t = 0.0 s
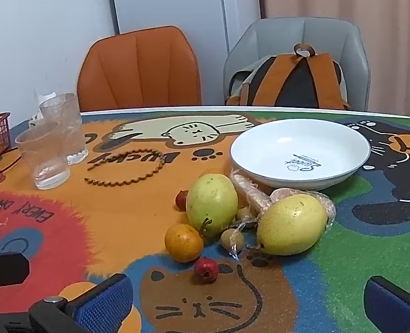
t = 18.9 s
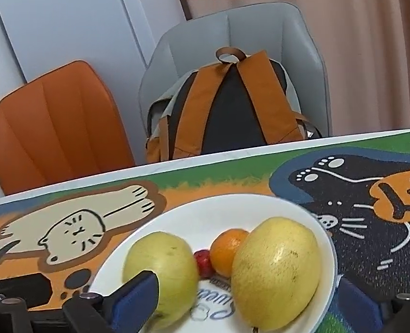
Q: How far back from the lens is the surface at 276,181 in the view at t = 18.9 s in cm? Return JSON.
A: {"estimate_cm": 41.9}
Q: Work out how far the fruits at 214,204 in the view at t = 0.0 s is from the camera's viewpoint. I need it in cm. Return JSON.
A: {"estimate_cm": 40.0}
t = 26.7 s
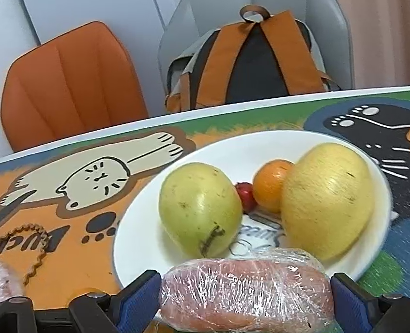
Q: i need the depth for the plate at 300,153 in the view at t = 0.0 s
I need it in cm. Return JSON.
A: {"estimate_cm": 56.4}
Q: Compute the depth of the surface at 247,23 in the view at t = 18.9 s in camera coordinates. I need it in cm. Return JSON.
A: {"estimate_cm": 81.8}
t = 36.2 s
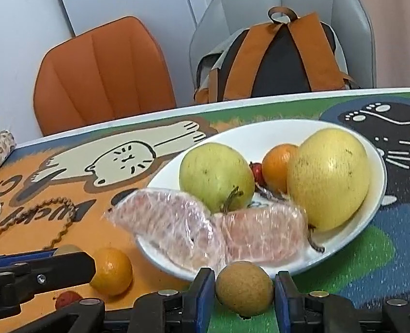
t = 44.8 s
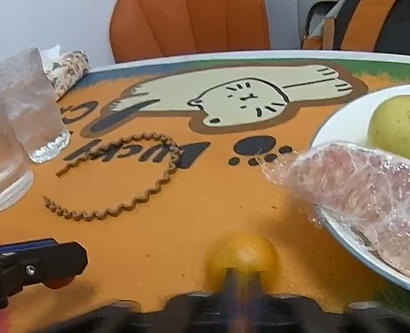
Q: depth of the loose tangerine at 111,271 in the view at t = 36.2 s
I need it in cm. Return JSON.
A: {"estimate_cm": 26.4}
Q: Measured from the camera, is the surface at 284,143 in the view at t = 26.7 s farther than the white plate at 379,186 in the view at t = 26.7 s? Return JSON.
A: {"estimate": true}
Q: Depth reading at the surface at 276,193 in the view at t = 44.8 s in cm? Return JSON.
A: {"estimate_cm": 25.5}
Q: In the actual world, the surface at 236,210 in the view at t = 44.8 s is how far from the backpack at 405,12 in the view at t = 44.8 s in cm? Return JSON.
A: {"estimate_cm": 57.5}
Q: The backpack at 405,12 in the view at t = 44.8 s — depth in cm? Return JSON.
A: {"estimate_cm": 56.6}
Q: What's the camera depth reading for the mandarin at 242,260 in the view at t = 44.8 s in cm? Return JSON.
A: {"estimate_cm": 14.3}
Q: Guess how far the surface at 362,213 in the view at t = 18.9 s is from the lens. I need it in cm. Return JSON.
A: {"estimate_cm": 32.3}
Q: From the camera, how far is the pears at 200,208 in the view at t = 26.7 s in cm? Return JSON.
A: {"estimate_cm": 24.4}
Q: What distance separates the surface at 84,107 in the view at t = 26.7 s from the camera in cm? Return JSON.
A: {"estimate_cm": 112.4}
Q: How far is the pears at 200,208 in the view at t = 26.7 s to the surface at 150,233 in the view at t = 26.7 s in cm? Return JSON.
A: {"estimate_cm": 6.7}
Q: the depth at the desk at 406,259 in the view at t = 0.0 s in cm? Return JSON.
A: {"estimate_cm": 33.5}
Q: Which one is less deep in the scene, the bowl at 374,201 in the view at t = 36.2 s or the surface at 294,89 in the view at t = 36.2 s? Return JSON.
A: {"estimate": "bowl at 374,201 in the view at t = 36.2 s"}
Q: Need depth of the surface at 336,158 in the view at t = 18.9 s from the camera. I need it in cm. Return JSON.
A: {"estimate_cm": 41.8}
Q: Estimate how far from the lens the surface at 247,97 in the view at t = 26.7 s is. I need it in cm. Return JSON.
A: {"estimate_cm": 69.5}
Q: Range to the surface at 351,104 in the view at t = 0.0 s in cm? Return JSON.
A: {"estimate_cm": 96.2}
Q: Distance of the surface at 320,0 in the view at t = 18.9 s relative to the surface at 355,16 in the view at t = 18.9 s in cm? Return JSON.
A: {"estimate_cm": 15.7}
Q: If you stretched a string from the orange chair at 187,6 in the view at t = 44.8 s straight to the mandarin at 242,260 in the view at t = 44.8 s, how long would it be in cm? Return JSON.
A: {"estimate_cm": 104.8}
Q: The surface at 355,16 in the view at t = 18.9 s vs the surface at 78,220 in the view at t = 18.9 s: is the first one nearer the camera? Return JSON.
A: {"estimate": false}
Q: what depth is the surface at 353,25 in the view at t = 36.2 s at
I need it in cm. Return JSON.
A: {"estimate_cm": 68.8}
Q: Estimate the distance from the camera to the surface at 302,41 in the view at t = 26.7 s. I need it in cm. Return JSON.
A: {"estimate_cm": 67.3}
